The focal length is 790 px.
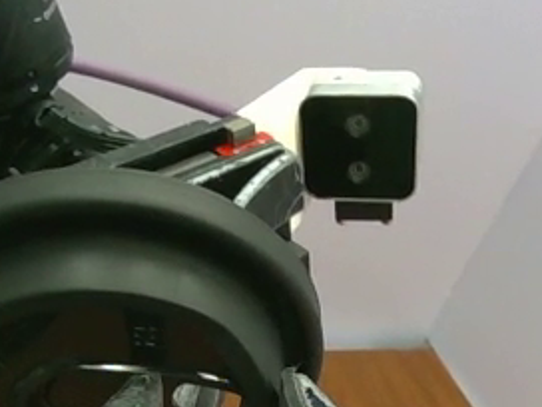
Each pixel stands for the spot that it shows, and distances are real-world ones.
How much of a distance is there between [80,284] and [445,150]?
2.487ft

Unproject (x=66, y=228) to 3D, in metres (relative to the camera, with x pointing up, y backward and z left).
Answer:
(-0.005, -0.142, 0.037)

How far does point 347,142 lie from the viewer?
297mm

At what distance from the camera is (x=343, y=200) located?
1.010 feet

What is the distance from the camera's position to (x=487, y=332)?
0.928 m

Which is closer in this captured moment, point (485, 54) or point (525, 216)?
point (485, 54)

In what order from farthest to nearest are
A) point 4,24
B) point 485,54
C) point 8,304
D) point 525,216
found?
point 525,216
point 485,54
point 4,24
point 8,304

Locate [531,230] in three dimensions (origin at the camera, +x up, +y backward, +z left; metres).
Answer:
(-0.032, -0.890, -0.288)

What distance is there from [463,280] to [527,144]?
0.185m

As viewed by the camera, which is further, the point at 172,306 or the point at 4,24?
the point at 4,24

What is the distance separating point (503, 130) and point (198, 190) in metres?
0.773

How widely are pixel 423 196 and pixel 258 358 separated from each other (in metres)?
0.758

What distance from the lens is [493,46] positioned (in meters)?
0.804

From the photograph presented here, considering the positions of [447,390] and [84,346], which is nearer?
[84,346]

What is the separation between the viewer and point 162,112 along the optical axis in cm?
71.0

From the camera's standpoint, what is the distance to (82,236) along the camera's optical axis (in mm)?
141

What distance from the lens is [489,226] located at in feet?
3.114

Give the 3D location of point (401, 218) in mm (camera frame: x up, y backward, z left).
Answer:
(-18, -893, -145)

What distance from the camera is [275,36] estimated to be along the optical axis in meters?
0.714

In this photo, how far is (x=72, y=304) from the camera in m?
0.137

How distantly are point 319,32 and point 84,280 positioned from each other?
618 millimetres

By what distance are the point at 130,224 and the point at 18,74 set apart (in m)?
0.163

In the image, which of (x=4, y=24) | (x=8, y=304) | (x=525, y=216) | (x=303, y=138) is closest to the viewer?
(x=8, y=304)
